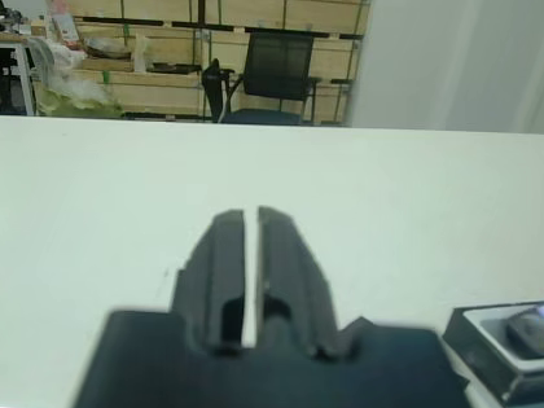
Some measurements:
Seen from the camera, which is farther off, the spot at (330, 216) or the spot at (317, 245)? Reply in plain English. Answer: The spot at (330, 216).
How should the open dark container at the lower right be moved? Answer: It should be kept level and moved gently so that the item resting in it does not fall out.
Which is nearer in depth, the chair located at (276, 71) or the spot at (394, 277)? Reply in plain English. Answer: The spot at (394, 277), by the look of it.
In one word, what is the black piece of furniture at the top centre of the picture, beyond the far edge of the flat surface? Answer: Chair
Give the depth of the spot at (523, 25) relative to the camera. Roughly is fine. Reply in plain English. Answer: Around 8 ft.
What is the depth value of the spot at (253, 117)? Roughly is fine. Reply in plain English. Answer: Maybe 8 ft.
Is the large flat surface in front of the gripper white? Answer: Yes, the large flat surface is white.
